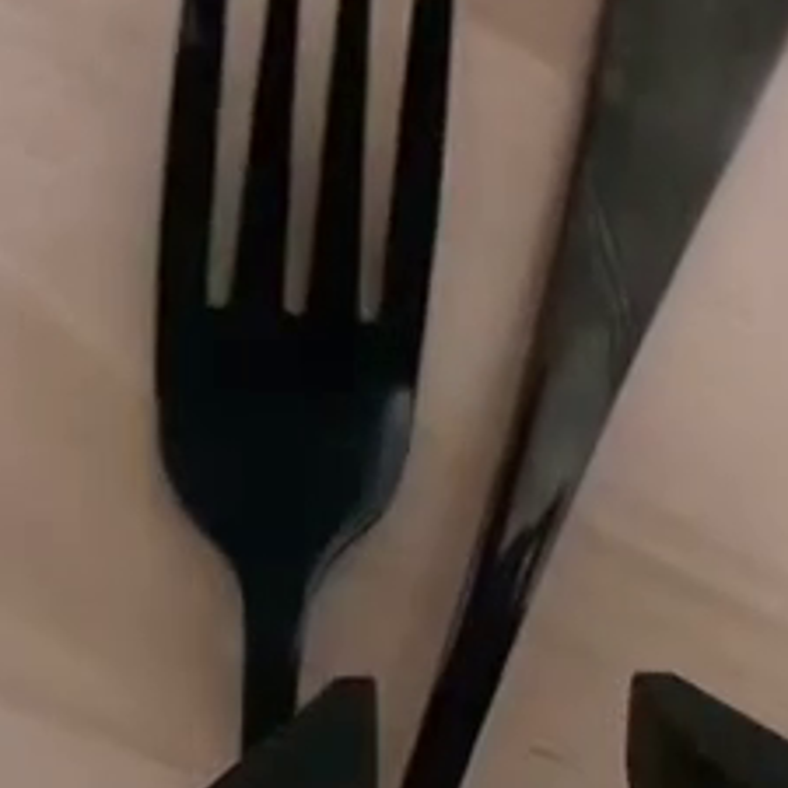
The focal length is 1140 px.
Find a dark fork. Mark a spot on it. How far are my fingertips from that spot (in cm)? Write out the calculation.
Where the fingertips would meet: pixel (518, 714), depth ≈ 10.9 cm
Dark fork: pixel (281, 386), depth ≈ 10.8 cm
Forward = object depth - fingertip depth = 10.8 - 10.9 = -0.1 cm
Right of the fingertips ≈ -2.2 cm
Down from the fingertips ≈ -3.1 cm
Distance = √(forward² + right² + down²) = √((-0.1)² + (-2.2)² + (-3.1)²) = 3.8 cm
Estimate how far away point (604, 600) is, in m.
0.117
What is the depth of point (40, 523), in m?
0.109
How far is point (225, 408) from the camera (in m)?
0.108
